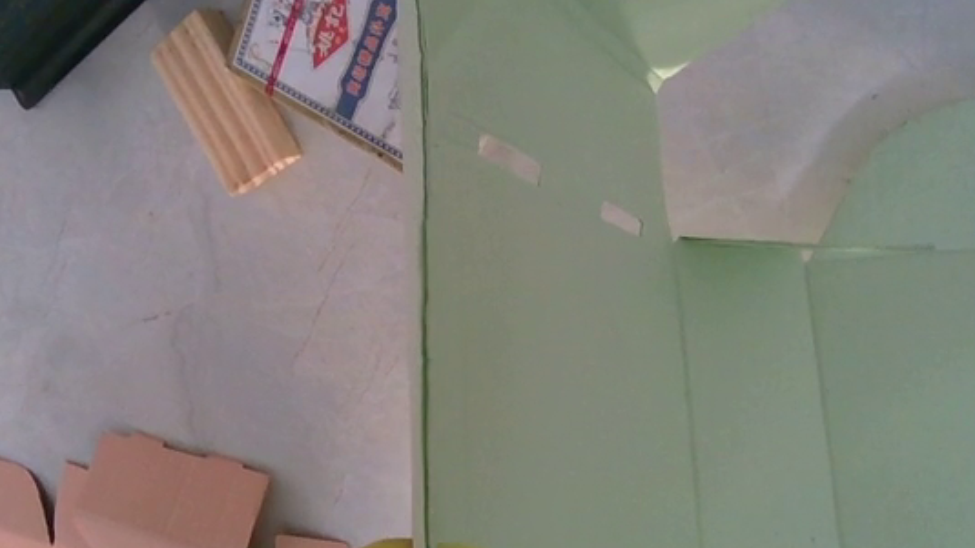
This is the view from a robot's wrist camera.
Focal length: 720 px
the paper box seen at (817, 399) depth (from camera) ... 198 millimetres
the small wooden block seen at (239, 126) estimated length ... 61 millimetres
real distance the small wooden block seen at (239, 126) to the paper box seen at (817, 399) ... 204 millimetres
